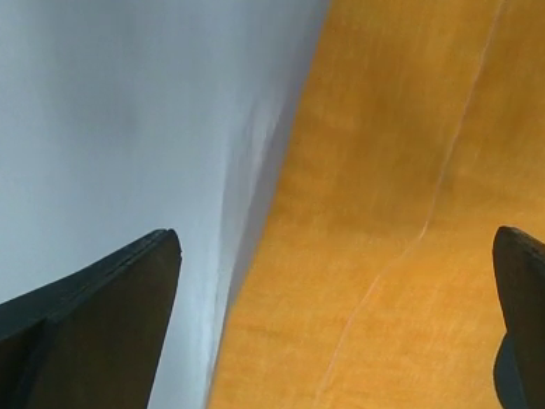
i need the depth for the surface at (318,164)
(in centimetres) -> around 17.6 centimetres
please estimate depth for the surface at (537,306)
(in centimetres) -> around 11.2 centimetres
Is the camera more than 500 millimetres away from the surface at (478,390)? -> no
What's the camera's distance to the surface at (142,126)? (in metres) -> around 0.171 metres
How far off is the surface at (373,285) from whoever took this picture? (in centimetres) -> around 20.9 centimetres
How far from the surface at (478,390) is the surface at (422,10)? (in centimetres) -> around 18.1 centimetres
